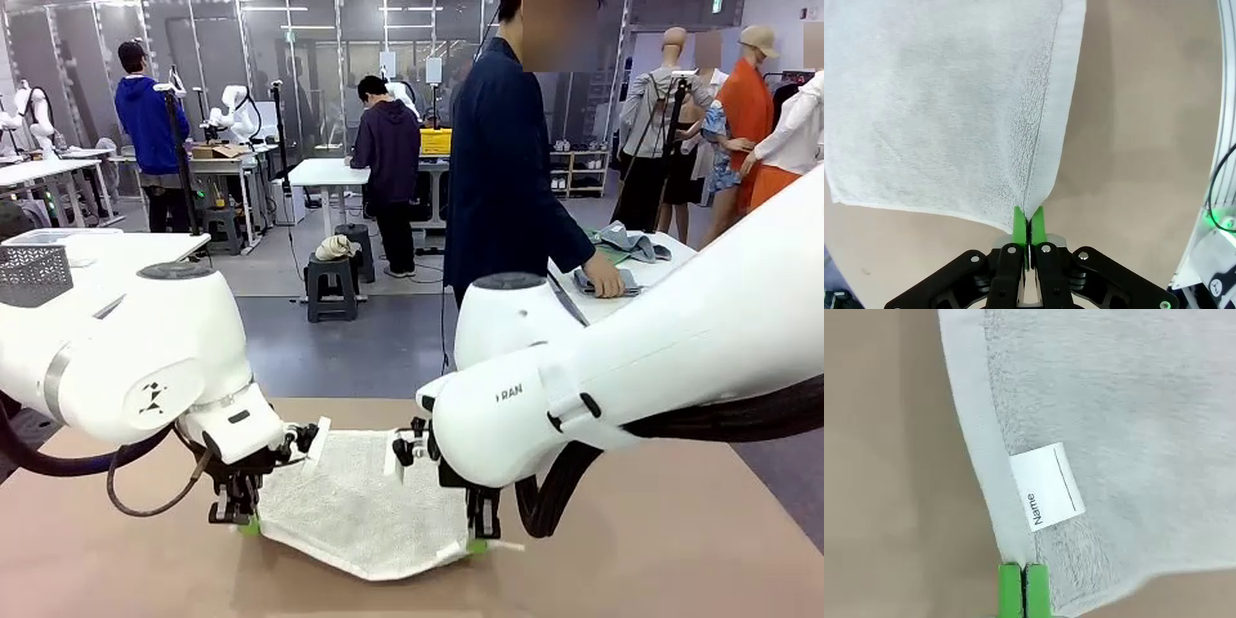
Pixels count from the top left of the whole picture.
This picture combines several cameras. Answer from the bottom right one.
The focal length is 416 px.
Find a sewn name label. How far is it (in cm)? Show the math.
Pixel: (1048, 502)
Endpoints: (1035, 449), (1058, 522)
Size in pixels = sqrt((1058 - 1035)**2 + (522 - 449)**2) = 77 px
Physical size ~ 3.5 cm
Depth = focal length * physical size / size in pixels = 416 * 3.5 / 77 = 18.9 cm
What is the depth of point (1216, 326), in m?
0.167
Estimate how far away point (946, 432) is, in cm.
18.6
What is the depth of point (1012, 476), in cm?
16.7
